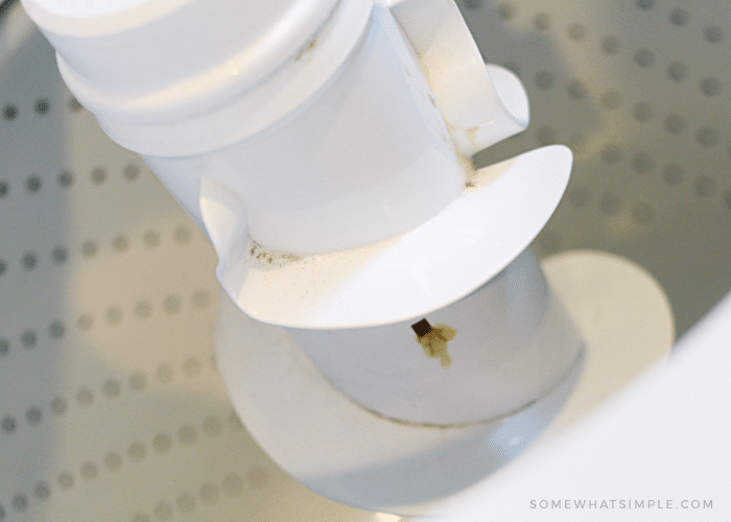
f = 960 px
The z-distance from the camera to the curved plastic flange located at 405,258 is 47.2 cm.
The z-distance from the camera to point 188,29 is 40.0 cm.
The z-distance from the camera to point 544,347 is 58.5 cm.
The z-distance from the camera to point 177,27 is 39.8 cm.
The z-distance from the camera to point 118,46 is 40.4 cm.
